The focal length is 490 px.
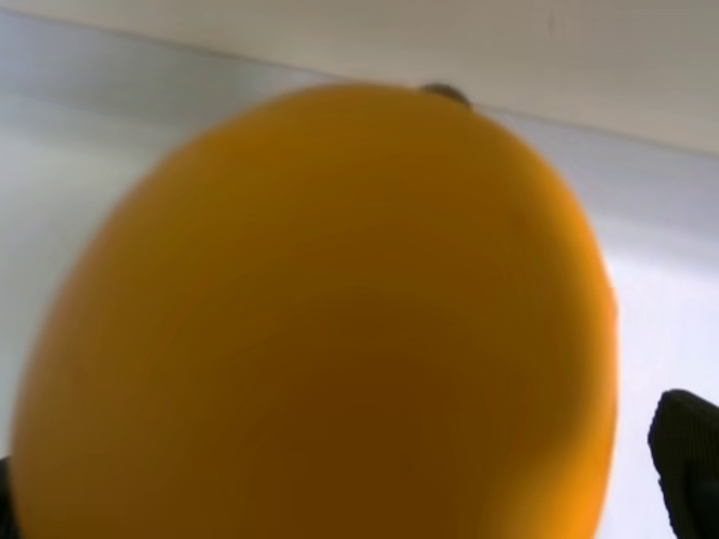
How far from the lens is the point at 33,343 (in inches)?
6.45

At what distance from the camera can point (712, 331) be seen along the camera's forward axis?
0.171m

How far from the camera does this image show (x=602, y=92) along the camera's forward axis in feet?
0.634

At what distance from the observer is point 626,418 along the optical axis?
0.158 m

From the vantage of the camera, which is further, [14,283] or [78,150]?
[78,150]

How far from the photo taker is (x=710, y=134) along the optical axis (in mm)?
198

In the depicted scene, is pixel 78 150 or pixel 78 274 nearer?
pixel 78 274

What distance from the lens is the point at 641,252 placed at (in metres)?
0.184

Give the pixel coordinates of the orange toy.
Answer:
(327, 330)

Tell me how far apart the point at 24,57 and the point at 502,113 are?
211 millimetres

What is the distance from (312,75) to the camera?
0.221 m

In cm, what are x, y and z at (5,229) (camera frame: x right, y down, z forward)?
(-12.9, -1.5, 18.5)

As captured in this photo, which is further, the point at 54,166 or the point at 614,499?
the point at 54,166

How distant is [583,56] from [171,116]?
168 mm

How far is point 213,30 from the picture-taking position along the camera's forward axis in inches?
8.44

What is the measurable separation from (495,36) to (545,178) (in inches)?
2.34

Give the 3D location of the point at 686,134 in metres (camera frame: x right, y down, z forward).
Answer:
(0.143, -0.059, 0.201)

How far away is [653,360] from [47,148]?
245 millimetres
